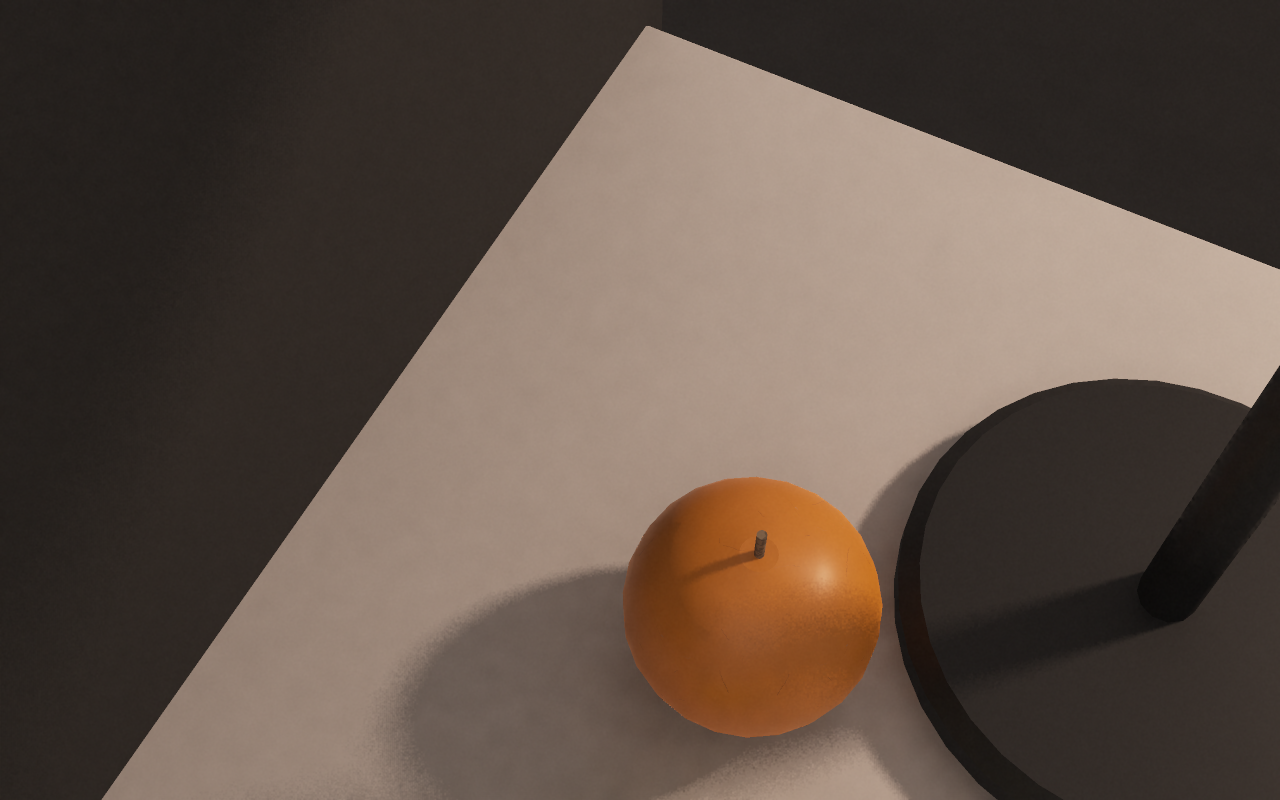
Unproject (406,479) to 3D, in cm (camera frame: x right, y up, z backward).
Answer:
(-6.6, -2.3, -45.8)

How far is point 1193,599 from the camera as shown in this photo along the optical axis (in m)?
0.405

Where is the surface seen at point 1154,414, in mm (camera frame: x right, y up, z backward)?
(143, -4, -448)

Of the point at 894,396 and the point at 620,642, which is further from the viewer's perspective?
the point at 894,396

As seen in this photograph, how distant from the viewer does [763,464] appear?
46.1 cm

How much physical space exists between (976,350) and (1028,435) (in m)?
0.044

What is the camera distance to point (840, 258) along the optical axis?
1.633ft

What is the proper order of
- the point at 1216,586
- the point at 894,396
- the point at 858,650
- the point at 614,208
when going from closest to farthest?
1. the point at 858,650
2. the point at 1216,586
3. the point at 894,396
4. the point at 614,208

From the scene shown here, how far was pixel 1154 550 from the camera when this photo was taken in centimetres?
42.7

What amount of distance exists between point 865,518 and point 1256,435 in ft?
0.427

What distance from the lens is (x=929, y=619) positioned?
41.7cm

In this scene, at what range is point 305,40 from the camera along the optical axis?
35.0 centimetres

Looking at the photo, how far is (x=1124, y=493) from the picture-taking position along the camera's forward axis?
43.6 cm

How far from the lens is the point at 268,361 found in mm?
396

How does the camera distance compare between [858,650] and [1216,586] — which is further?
[1216,586]

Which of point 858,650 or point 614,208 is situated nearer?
point 858,650

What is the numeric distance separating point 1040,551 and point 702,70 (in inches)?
8.04

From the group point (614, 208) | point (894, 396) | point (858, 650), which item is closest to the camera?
point (858, 650)

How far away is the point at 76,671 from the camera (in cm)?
37.2

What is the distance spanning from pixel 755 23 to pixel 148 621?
1238 mm

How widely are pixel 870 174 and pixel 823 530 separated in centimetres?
16.6

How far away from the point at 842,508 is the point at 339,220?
16.0 cm

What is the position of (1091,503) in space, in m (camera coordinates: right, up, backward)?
(0.121, -0.028, -0.434)
